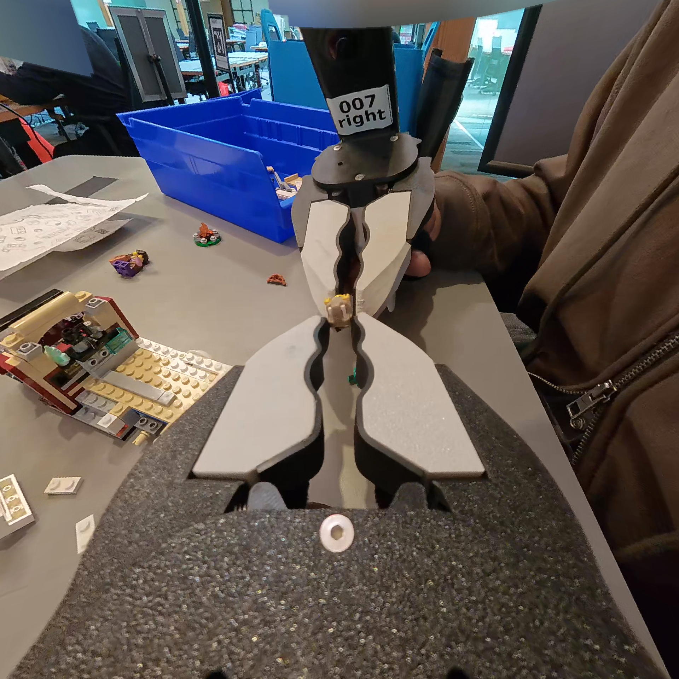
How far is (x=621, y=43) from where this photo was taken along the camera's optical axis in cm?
45.5

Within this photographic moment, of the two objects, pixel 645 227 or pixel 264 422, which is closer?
pixel 264 422

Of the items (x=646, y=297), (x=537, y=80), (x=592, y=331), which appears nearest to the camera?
(x=646, y=297)

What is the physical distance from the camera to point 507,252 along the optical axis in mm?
299

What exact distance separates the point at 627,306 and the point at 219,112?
606 millimetres

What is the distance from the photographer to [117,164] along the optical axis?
0.553m

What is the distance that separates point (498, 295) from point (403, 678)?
14.58 inches

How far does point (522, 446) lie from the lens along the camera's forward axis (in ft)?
0.226

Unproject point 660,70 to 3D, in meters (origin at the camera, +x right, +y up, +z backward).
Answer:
(0.194, 0.162, -0.172)

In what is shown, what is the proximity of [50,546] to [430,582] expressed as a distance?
0.205 meters

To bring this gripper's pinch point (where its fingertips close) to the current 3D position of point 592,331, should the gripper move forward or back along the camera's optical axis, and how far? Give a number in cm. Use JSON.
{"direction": "forward", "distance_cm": 4.1}

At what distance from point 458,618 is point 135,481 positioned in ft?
0.214

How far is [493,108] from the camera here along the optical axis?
381.7 centimetres

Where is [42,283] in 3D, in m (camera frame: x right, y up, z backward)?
(-0.310, 0.059, -0.297)

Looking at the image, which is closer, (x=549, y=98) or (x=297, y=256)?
(x=297, y=256)

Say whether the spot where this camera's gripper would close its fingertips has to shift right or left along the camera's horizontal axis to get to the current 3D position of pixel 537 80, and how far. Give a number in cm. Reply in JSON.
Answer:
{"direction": "right", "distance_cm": 37.6}

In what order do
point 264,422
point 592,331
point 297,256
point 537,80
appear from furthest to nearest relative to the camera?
point 537,80 → point 297,256 → point 592,331 → point 264,422

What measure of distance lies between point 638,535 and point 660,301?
12.4cm

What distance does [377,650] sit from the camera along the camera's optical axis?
0.038 meters

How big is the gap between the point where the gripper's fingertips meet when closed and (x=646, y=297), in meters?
0.167

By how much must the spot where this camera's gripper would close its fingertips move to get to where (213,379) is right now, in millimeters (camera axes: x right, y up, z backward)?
(-86, -38, -51)

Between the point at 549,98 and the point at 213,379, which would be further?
the point at 549,98

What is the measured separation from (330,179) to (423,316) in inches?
5.75

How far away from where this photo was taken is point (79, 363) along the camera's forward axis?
0.603 feet

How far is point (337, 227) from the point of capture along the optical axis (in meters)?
0.172

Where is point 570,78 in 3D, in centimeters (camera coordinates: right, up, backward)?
(41.5, 46.9, -51.2)

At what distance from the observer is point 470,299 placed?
11.41 inches
